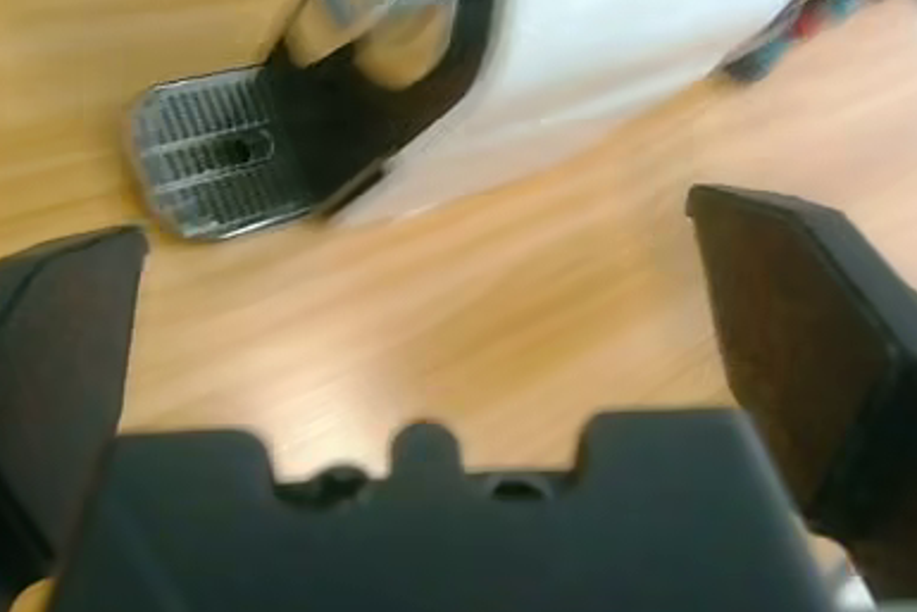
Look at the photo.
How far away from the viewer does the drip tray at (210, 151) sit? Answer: 0.356 metres
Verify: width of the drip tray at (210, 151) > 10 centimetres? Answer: No
